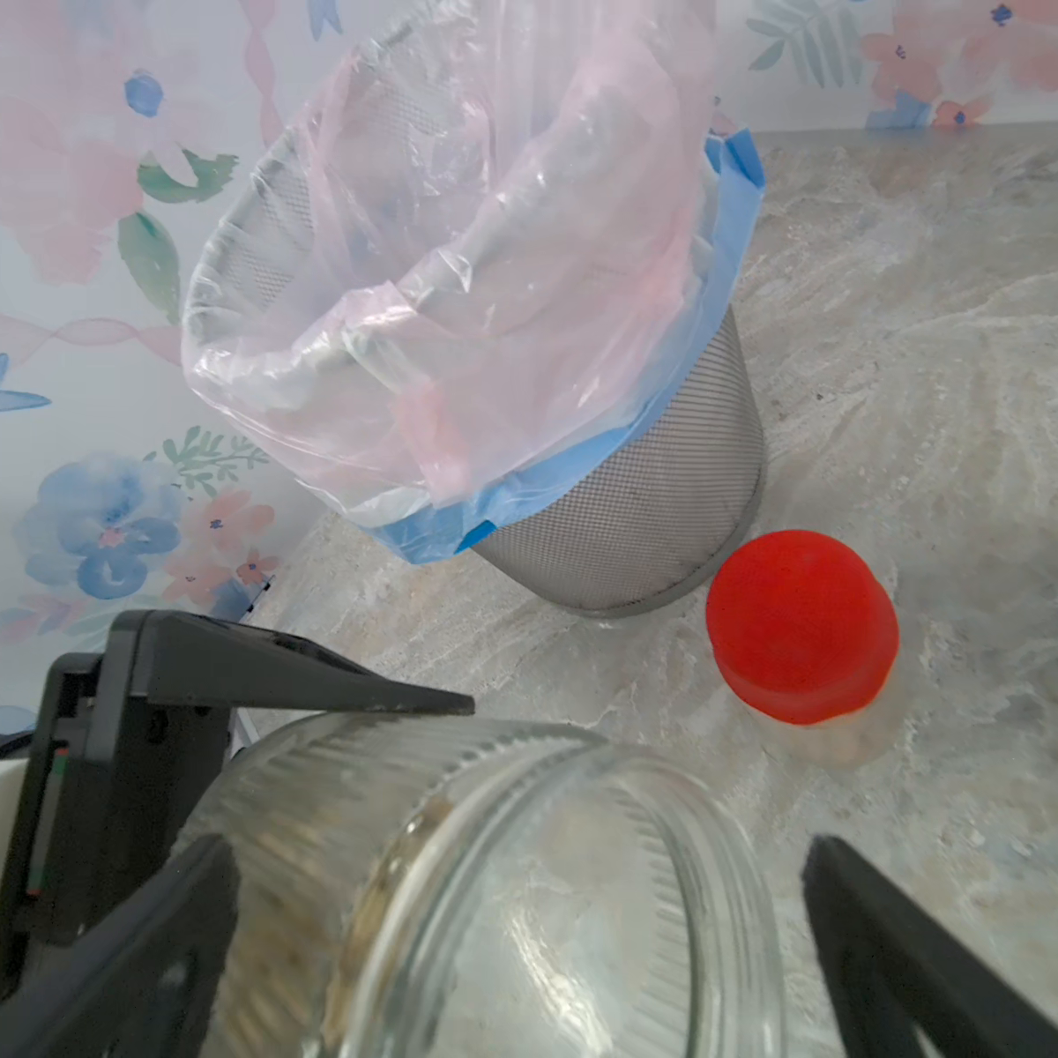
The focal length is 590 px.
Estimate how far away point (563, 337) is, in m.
0.208
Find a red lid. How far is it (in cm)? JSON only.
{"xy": [804, 629], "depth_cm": 23.1}
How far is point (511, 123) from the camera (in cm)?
34.8
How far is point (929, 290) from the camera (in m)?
0.412
